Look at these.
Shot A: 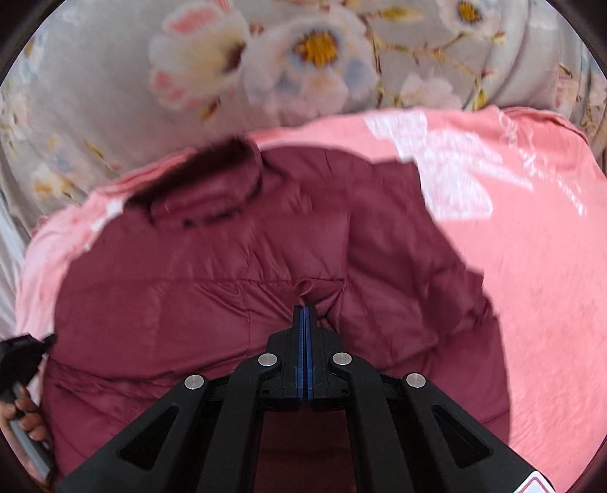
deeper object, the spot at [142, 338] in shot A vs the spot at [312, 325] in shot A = The spot at [142, 338] in shot A
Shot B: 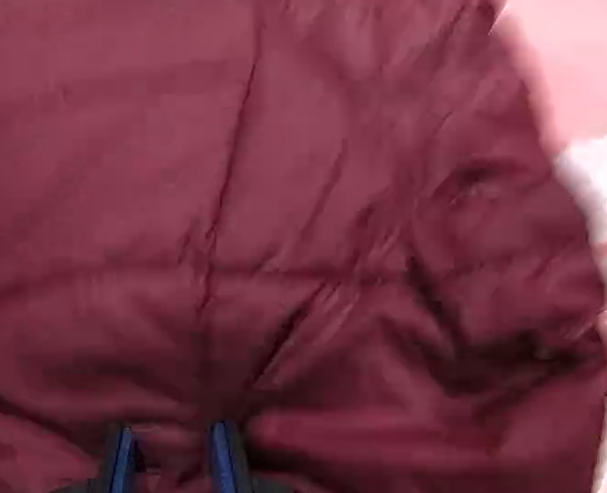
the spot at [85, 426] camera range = 0.116 metres
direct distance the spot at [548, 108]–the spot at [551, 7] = 0.245 metres
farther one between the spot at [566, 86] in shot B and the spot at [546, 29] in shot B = The spot at [546, 29] in shot B
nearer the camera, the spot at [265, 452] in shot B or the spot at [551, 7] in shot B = The spot at [265, 452] in shot B
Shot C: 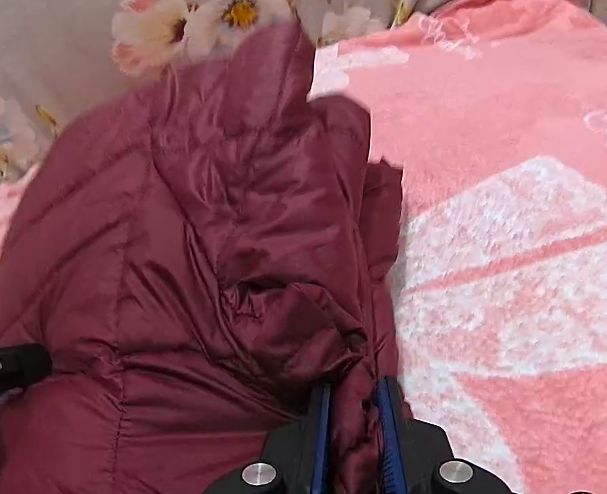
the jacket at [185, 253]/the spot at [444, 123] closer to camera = The jacket at [185, 253]
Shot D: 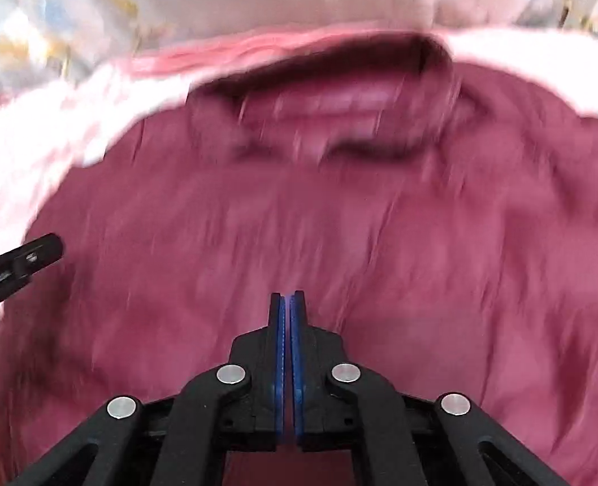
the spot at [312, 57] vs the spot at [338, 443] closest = The spot at [338, 443]
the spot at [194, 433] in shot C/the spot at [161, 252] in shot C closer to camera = The spot at [194, 433] in shot C
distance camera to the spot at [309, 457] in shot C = 0.082 metres
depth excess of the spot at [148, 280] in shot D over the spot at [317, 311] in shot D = 0.042 metres
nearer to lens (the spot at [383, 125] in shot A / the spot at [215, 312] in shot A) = The spot at [215, 312] in shot A
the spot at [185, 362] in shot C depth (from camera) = 0.134 metres
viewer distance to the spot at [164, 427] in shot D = 0.067 metres
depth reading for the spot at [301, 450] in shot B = 0.115 metres
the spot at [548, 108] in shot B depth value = 0.315 metres
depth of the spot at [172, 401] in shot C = 0.129 metres
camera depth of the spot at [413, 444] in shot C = 0.084 metres
